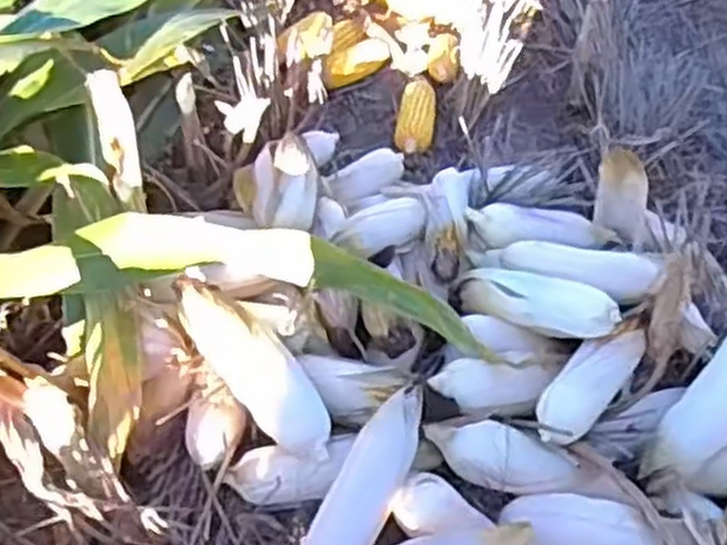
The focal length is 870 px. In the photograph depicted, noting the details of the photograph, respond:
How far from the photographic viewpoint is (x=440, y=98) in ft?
4.526

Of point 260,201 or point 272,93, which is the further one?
point 272,93

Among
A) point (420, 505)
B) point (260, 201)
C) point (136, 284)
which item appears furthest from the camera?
point (260, 201)

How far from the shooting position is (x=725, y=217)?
3.922ft

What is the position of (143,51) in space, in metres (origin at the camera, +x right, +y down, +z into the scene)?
(-0.289, -0.290, 1.127)

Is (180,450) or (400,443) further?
(180,450)

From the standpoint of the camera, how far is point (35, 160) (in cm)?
95.2

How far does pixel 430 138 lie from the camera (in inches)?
50.78

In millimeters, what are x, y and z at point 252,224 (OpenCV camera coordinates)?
(-138, -60, 1080)

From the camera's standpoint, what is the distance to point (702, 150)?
1277 mm

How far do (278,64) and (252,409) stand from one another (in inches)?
22.23

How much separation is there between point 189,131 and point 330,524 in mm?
582

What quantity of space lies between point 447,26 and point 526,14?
0.200 m

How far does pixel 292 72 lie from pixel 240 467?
0.591m

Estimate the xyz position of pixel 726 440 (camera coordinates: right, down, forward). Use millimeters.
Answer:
(379, 176, 907)

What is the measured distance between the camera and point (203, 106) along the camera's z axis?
1203 mm

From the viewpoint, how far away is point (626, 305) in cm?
96.2

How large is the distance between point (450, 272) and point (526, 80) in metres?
0.600

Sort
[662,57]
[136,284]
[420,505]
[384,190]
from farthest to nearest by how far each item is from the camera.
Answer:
[662,57], [384,190], [136,284], [420,505]

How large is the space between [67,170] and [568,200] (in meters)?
0.648

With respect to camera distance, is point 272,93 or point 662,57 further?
point 662,57

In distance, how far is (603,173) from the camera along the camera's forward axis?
111.5 cm

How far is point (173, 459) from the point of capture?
0.943m
